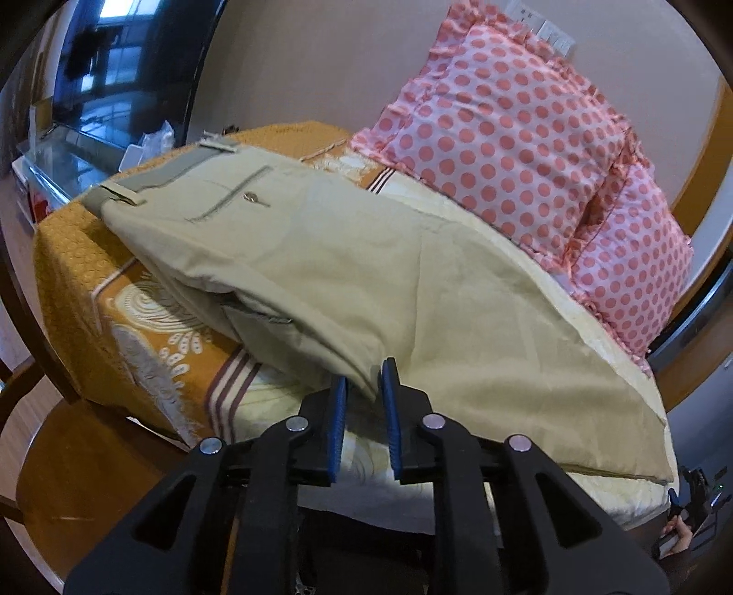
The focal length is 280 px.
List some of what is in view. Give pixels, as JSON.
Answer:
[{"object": "orange patterned blanket", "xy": [91, 298]}]

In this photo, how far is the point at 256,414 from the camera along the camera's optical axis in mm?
114

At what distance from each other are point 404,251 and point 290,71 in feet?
2.00

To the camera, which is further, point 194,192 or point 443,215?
point 443,215

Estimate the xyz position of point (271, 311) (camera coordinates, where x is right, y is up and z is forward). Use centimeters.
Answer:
(-4.0, -0.6, 11.7)

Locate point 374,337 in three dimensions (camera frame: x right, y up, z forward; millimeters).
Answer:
(4, -20, 146)

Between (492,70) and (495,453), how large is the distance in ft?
1.90

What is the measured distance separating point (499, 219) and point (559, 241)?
0.15m

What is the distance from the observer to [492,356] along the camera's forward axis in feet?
0.65

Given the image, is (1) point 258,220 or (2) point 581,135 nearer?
(1) point 258,220

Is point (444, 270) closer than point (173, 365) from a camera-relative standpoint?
No

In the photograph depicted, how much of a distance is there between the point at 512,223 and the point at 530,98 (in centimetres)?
25.3

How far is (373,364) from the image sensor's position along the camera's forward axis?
0.12 m

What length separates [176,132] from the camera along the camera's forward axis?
0.47 m

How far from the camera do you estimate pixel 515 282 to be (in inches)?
11.75

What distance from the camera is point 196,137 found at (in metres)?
0.62

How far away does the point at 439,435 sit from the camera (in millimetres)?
69

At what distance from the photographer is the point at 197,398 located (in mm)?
112
